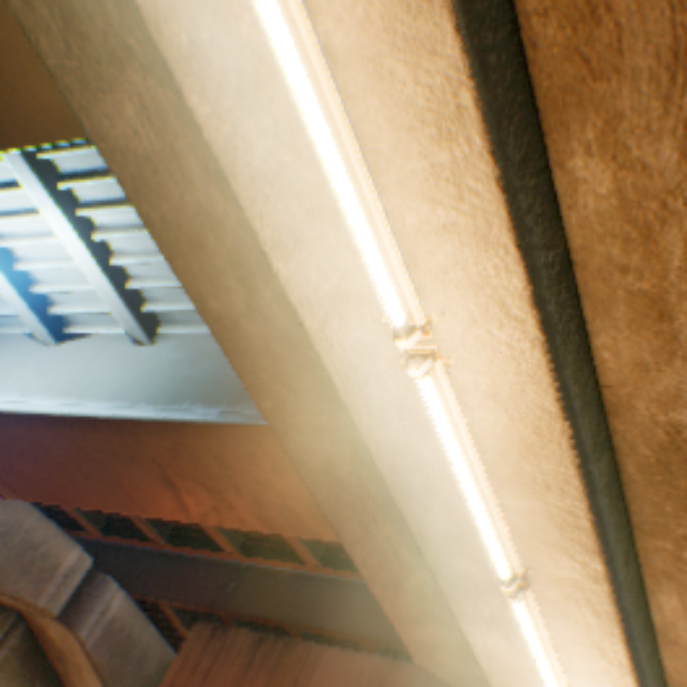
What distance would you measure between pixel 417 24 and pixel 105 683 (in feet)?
58.3

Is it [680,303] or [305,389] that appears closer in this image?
[680,303]

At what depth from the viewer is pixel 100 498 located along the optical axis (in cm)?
1189

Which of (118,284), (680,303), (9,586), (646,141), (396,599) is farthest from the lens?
(9,586)

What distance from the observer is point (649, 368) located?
5.04 metres

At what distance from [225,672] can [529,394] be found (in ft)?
43.6

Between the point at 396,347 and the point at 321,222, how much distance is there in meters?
0.89

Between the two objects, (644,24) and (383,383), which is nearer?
(644,24)

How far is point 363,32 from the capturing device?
364cm

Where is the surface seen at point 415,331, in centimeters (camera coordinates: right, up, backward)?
(42, 4, -466)

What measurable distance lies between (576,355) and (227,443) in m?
5.36

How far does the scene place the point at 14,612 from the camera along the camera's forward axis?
1785 centimetres

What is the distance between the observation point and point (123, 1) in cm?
485

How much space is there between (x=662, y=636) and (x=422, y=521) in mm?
2774

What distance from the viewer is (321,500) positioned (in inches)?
306

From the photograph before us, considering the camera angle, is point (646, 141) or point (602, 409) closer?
point (646, 141)

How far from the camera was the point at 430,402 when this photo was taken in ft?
16.1

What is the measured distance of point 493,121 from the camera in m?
3.76

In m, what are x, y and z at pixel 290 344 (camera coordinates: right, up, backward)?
(-0.37, -0.04, -6.33)

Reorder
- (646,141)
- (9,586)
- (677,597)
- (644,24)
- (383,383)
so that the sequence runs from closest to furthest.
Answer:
(644,24)
(646,141)
(383,383)
(677,597)
(9,586)

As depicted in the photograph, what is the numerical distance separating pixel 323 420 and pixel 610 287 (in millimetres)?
2850

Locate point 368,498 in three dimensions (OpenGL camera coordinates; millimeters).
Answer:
(253, -1427, -7415)

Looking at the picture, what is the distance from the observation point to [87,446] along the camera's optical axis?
1086cm
